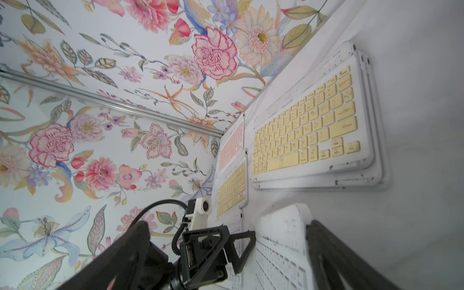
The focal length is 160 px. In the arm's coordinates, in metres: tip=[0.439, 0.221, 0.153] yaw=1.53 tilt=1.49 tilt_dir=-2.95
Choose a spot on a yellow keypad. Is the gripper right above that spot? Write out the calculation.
Yellow keypad: pixel (231, 195)
Going straight down, the gripper lands at: (399, 261)
Gap right in the picture ≈ -0.317 m
Gap up in the picture ≈ 0.228 m
Picture right, in the arm's axes = (cos(yaw), sin(yaw)) = (cos(1.53), sin(1.53)) = (0.041, 0.999)
Picture up, in the arm's axes = (-sin(yaw), cos(yaw)) = (-0.999, 0.041)
Move = gap right × picture right + gap up × picture up = -0.317 × (0.041, 0.999) + 0.228 × (-0.999, 0.041) = (-0.241, -0.307) m
Goal = tip + move = (0.439, 0.221) + (-0.241, -0.307) = (0.198, -0.086) m
Length of the move = √((-0.241)² + (-0.307)²) = 0.390 m
Lined up (within 0.02 m)? 0.390 ≥ 0.02, so no
